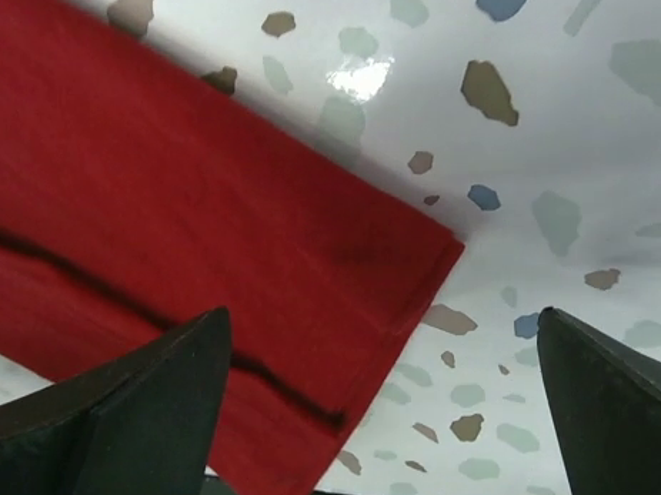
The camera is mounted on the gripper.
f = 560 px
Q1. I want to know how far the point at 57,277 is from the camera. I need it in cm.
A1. 25.3 centimeters from the camera.

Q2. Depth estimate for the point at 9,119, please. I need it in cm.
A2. Approximately 21.3 centimeters.

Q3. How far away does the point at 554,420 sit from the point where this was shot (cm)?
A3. Its depth is about 12.9 centimeters.

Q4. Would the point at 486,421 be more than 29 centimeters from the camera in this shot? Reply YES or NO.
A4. NO.

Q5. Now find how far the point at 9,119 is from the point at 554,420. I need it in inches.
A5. About 8.2 inches.

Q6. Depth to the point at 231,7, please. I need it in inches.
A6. The camera is 6.1 inches from the point at 231,7.

